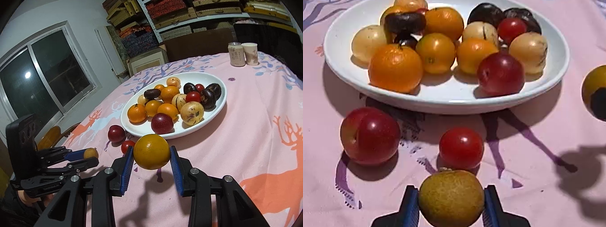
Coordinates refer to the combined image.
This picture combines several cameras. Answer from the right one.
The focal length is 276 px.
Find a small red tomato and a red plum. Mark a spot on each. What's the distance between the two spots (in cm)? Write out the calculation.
Small red tomato: pixel (461, 149), depth ≈ 17.9 cm
Red plum: pixel (370, 136), depth ≈ 17.0 cm
Gap across the image ≈ 5.9 cm
Depth gap = 17.9 - 17.0 = 0.9 cm
Total distance = sqrt(gap across the image^2 + depth gap^2) = sqrt(5.9^2 + 0.9^2) = 6.0 cm
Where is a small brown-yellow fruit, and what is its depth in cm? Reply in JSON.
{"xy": [451, 200], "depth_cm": 10.7}
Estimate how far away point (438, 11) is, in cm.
27.1
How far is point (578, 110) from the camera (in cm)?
24.5
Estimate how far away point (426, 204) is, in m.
0.11
